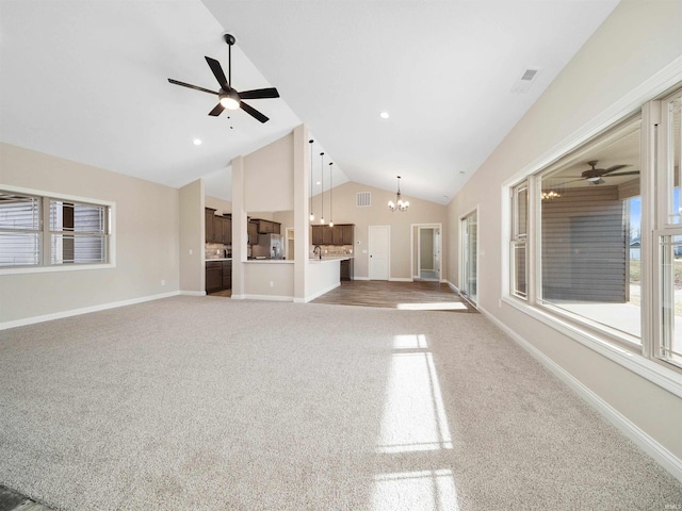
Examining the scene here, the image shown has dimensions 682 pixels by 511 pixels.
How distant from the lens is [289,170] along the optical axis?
6.25m

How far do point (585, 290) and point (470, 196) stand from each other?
355cm

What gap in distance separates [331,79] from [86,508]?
162 inches

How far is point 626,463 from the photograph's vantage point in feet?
4.80

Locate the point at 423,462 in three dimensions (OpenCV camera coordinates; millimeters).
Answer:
(446, 1118, 1472)

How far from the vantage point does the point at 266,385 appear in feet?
7.65

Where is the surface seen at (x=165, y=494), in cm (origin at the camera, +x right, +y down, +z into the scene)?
(-82, 111, 127)

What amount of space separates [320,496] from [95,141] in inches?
234

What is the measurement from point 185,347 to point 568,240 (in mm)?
4534

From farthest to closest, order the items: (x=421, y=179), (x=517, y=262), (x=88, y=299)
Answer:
(x=421, y=179) → (x=88, y=299) → (x=517, y=262)

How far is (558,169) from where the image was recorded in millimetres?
2805

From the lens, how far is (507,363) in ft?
9.09

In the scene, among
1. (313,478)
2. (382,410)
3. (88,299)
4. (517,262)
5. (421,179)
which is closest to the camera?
(313,478)

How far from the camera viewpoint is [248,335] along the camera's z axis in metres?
3.72

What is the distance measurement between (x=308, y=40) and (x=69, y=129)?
3994 millimetres

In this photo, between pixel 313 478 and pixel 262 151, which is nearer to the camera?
pixel 313 478

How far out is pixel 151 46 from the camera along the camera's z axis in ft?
10.7

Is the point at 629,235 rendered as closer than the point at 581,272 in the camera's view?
Yes

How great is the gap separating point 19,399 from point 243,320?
2554 millimetres

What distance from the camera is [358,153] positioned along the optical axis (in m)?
6.41

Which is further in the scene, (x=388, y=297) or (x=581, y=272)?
(x=388, y=297)

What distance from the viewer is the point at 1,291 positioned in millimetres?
4055

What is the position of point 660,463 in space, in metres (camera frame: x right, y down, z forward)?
(1.71, 1.12, 1.46)
